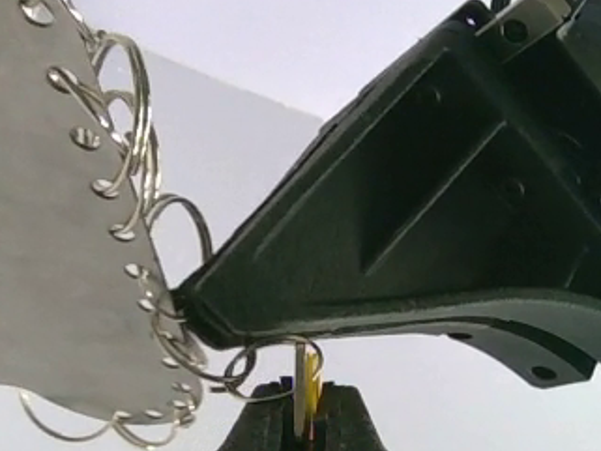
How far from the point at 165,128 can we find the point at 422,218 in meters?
0.733

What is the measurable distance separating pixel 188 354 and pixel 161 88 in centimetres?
77.5

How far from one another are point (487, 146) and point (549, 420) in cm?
68.5

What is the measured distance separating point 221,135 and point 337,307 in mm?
749

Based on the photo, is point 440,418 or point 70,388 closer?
point 70,388

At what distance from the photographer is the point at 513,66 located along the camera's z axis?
169 millimetres

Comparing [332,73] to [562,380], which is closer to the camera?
[562,380]

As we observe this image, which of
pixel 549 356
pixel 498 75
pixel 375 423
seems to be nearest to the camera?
pixel 498 75

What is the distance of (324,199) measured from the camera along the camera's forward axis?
15.4 cm

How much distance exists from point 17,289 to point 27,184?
0.028 metres

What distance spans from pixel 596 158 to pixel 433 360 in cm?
63.1

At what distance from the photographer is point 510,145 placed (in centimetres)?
16.8

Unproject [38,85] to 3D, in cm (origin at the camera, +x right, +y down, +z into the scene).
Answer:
(-3.9, -2.1, 11.5)

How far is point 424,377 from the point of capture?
76.2 centimetres

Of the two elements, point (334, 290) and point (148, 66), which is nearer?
point (334, 290)

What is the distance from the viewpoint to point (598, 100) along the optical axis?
6.58 inches

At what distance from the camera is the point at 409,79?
0.543 ft

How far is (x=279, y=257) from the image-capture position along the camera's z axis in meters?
0.147

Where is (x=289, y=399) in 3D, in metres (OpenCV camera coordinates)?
(-0.002, 0.031, 0.127)

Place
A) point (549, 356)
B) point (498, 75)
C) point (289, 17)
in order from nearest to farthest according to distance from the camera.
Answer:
point (498, 75) < point (549, 356) < point (289, 17)

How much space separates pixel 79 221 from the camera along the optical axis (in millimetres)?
132

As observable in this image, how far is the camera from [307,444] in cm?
10.8

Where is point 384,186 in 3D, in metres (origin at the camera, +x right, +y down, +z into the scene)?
(0.018, -0.008, 0.160)
